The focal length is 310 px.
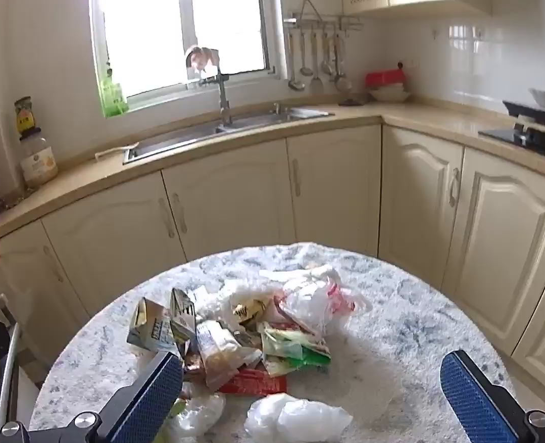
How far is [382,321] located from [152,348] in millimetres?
254

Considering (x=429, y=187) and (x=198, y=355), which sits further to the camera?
(x=429, y=187)

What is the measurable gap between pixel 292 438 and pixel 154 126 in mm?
1335

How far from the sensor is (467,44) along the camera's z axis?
1082mm

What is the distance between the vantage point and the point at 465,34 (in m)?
1.061

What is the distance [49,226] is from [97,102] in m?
0.623

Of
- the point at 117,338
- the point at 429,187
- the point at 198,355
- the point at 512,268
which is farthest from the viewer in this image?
the point at 429,187

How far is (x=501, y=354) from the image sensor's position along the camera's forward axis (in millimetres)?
828

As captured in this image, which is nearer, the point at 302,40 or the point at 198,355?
the point at 198,355

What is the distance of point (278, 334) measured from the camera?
0.960ft

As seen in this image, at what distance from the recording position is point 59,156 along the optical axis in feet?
3.665

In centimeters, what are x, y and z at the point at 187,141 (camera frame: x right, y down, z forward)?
(-28.5, -26.9, 99.6)

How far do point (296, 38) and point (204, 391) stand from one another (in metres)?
1.575

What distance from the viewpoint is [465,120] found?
3.316ft

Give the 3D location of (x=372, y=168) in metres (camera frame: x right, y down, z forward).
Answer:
(0.389, -0.218, 1.187)

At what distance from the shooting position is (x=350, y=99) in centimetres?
148.0

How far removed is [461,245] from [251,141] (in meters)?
0.783

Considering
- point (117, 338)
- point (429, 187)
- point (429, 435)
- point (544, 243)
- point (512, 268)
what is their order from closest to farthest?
point (429, 435), point (117, 338), point (544, 243), point (512, 268), point (429, 187)

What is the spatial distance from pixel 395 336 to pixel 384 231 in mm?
1078

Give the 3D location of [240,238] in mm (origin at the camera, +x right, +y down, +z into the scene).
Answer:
(-112, 58, 1082)

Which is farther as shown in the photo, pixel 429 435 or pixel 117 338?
pixel 117 338

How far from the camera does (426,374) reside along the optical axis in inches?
9.90

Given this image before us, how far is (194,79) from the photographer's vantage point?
133.1 cm
